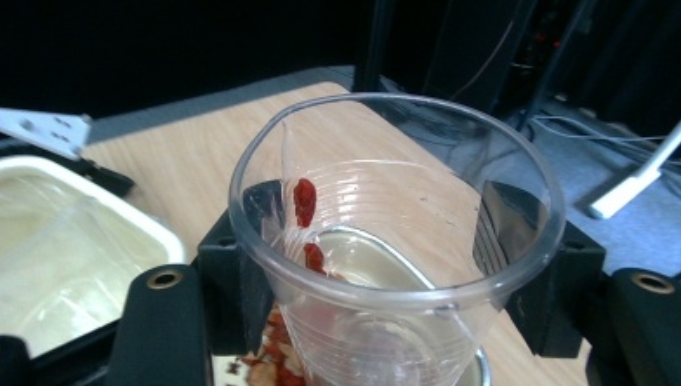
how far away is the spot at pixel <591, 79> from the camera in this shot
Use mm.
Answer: 1795
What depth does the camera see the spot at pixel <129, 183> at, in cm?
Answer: 41.4
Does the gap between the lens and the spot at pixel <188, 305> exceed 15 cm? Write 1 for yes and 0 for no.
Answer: 0
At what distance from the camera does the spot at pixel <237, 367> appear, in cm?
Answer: 20.7
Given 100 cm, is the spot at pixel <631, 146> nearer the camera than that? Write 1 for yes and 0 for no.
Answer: 0
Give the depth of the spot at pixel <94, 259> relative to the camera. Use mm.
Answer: 266
